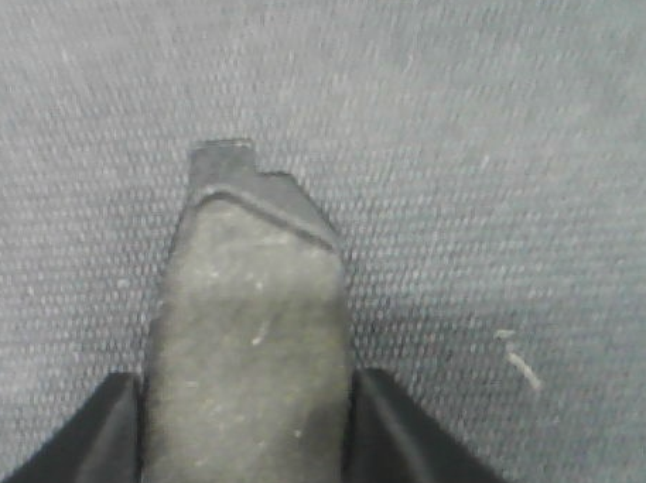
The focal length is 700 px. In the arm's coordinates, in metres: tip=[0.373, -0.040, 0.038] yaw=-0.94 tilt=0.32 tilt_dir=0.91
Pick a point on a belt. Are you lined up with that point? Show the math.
Belt: at (253, 374)
Going straight down, the gripper lands at: (249, 417)
Error right in the image ~ 0.001 m
Error up in the image ~ 0.008 m
Image right, in the arm's axes = (cos(yaw), sin(yaw)) = (cos(-0.94), sin(-0.94)) = (0.590, -0.808)
Image up, in the arm's axes = (-sin(yaw), cos(yaw)) = (0.808, 0.590)
Move = error right * image right + error up * image up = 0.001 * (0.590, -0.808) + 0.008 * (0.808, 0.590) = (0.007, 0.004) m
New position = tip + move = (0.373, -0.040) + (0.007, 0.004) = (0.380, -0.036) m
Length of the move = sqrt(0.007**2 + 0.004**2) = 0.008 m
Lined up (within 0.02 m)? 0.008 < 0.02, so yes
